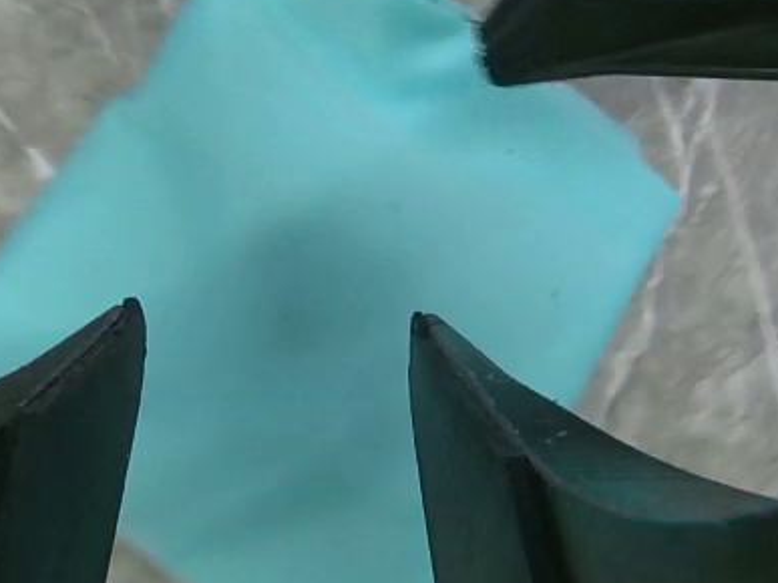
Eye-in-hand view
[request] What's the along-axis gap between the gripper tips and the cloth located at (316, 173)? Use cm. Answer in JSON.
[reply] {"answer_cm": 11.6}
[request] Does the direction the gripper faces take it within 5.1 cm of the cloth? Answer in JSON.
[reply] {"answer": false}
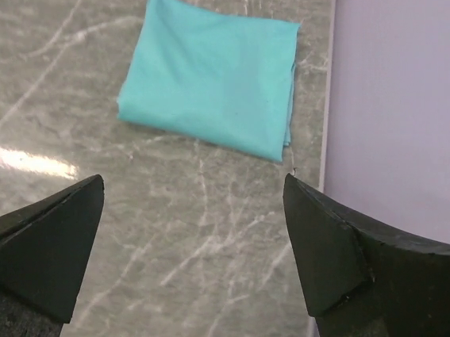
[request] What's the along-axis gap between the gripper tips and the cloth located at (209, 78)? Use cm. Answer in JSON.
[reply] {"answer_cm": 24.1}
